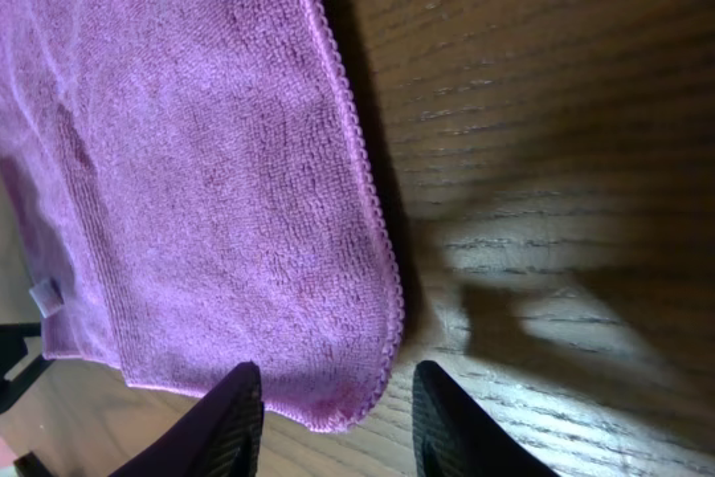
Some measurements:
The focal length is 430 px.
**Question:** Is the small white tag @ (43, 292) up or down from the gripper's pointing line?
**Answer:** down

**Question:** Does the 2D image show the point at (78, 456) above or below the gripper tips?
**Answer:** Below

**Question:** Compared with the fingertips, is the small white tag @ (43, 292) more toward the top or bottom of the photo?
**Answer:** Top

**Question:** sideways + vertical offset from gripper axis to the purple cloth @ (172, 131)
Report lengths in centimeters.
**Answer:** left: 5.6 / up: 4.2

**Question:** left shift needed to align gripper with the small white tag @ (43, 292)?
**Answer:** Yes

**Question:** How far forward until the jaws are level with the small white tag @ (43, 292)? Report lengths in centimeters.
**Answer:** 16.5

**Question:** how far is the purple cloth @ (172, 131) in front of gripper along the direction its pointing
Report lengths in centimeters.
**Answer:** 7.9

